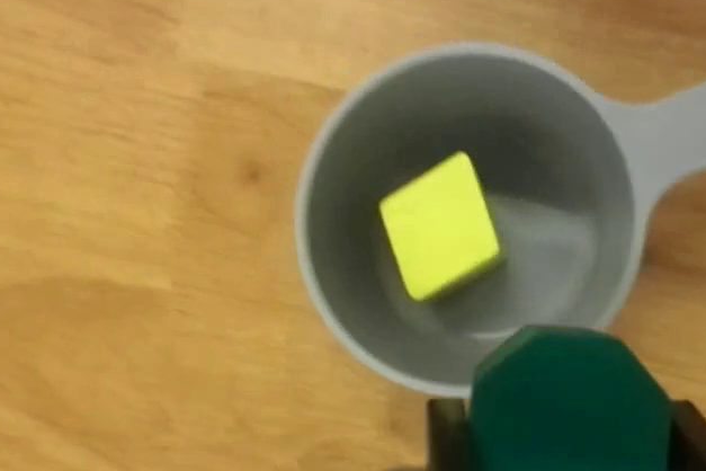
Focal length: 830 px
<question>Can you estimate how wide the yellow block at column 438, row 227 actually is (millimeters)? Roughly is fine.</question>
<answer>29 millimeters</answer>
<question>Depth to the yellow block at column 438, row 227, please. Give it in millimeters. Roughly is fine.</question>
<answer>225 millimeters</answer>
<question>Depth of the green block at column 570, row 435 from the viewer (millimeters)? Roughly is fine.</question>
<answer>155 millimeters</answer>
